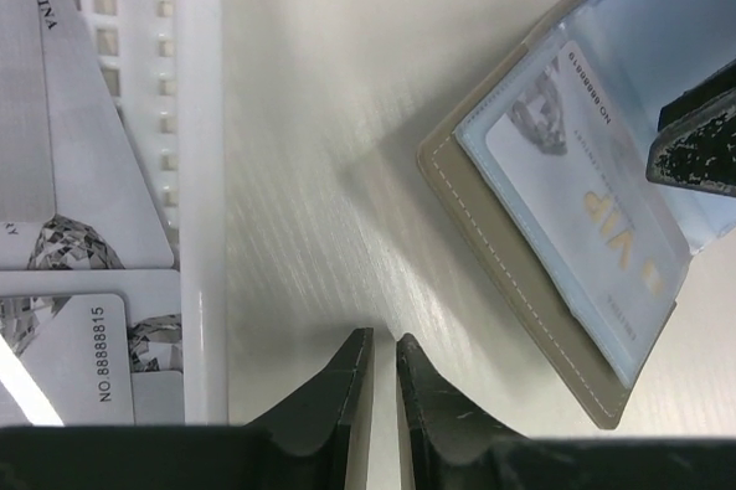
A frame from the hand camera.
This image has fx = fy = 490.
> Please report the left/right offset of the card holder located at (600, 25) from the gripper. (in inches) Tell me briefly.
2.6 in right to line up with the card holder located at (600, 25).
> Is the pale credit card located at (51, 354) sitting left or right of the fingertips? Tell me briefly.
Easy: left.
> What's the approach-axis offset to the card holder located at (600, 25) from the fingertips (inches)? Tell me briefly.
About 3.0 in.
